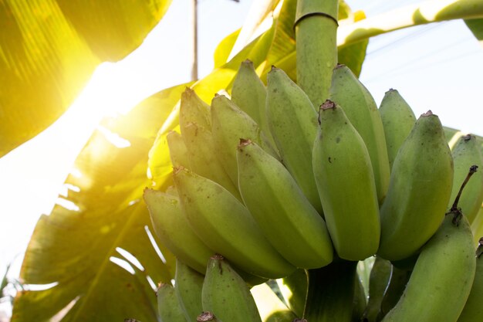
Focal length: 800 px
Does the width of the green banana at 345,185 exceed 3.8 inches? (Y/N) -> N.
